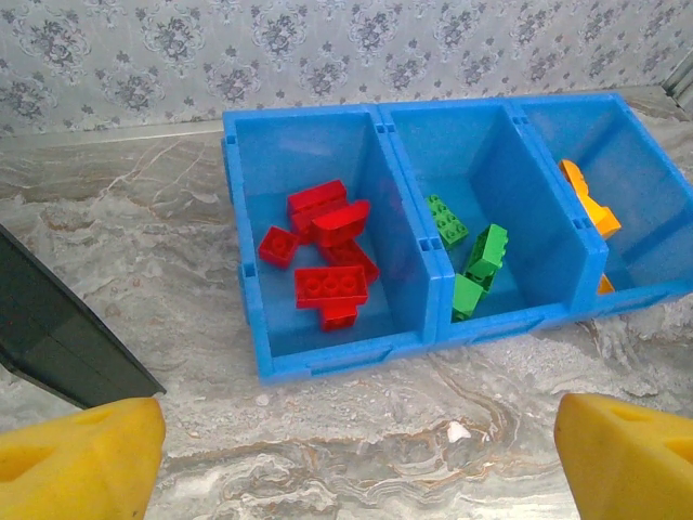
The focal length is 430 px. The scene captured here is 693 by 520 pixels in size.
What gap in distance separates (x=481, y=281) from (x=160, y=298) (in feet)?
1.06

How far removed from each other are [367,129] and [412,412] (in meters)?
0.28

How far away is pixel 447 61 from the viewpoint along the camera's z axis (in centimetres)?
59.3

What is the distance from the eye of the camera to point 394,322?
427mm

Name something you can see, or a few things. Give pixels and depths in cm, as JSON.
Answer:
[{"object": "black flat strip", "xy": [65, 337], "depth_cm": 22.5}]

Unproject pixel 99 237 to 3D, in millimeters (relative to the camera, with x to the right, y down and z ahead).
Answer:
(-262, -24, 437)

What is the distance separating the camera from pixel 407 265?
377 mm

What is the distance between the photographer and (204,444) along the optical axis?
0.35 meters

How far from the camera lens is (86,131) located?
50.4 centimetres

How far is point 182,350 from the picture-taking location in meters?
0.39

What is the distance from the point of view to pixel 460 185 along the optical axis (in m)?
0.54

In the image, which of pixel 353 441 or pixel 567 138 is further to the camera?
pixel 567 138

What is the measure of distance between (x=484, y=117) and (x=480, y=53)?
188 mm

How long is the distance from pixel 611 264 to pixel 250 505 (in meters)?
0.47

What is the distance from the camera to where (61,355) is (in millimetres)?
230

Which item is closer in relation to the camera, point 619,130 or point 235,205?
point 235,205

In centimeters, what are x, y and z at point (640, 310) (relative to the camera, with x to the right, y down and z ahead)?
(33.4, 5.7, 48.6)

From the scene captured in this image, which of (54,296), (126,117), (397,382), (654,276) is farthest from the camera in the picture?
(126,117)
